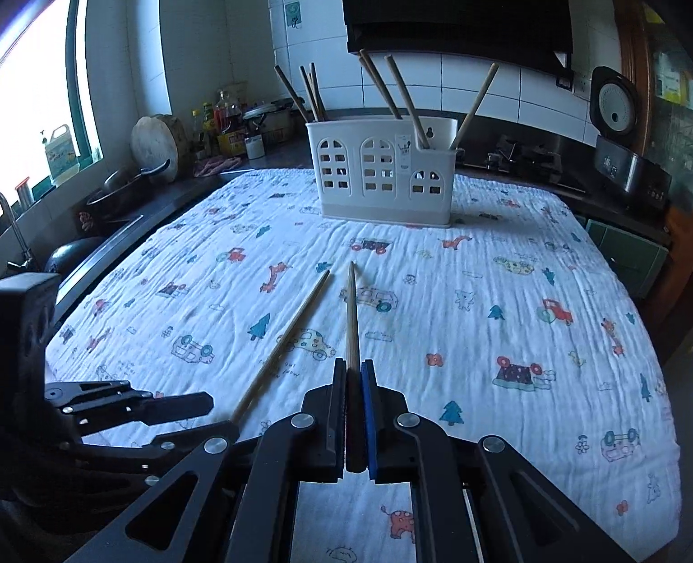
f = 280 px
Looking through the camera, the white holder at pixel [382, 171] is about 33 centimeters away.
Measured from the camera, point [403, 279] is 27 centimeters away.
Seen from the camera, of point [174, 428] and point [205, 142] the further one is point [205, 142].
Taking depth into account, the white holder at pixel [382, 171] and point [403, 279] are 15 centimeters apart.
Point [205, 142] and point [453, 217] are 97 centimeters apart.
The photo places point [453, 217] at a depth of 38 centimeters.
